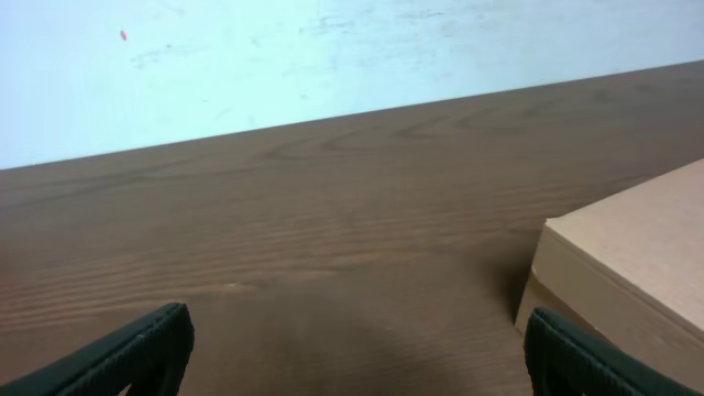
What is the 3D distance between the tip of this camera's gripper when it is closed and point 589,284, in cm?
14.9

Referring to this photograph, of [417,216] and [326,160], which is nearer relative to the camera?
[417,216]

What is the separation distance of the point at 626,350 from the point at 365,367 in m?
0.151

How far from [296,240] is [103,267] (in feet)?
0.637

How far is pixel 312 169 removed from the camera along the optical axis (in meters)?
0.469

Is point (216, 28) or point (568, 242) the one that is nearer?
point (568, 242)

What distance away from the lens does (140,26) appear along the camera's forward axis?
48.3 centimetres

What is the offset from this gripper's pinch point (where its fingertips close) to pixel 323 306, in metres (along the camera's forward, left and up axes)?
(0.196, 0.024, -0.054)

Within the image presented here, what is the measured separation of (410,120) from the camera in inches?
22.25

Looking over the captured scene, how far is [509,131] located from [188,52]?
0.473 meters

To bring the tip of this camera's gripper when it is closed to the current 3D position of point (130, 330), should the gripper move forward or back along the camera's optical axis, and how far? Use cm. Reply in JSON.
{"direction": "back", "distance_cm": 2.1}

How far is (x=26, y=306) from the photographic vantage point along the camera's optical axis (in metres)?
0.321

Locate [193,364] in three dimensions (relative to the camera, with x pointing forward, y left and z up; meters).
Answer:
(0.259, 0.118, -0.121)

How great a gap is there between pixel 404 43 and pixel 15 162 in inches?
25.27

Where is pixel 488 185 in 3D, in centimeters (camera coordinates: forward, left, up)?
(40.6, -15.2, 1.5)

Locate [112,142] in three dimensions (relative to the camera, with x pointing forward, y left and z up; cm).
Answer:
(56.8, 38.9, 9.0)

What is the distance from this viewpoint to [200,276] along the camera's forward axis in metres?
0.331

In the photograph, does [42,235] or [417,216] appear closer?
[417,216]

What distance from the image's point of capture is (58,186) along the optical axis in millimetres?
501

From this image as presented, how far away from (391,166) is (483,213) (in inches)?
5.42

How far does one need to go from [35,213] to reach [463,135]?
0.572 m

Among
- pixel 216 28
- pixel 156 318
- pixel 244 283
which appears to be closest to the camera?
pixel 156 318

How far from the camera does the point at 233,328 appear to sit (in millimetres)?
281

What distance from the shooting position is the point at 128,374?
7.1cm

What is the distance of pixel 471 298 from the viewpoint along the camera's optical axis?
28.4 cm

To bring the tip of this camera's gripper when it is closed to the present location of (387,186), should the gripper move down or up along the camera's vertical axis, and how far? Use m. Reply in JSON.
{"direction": "up", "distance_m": 0.048}

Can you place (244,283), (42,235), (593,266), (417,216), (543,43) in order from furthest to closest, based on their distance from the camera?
(543,43) > (42,235) > (417,216) > (244,283) > (593,266)
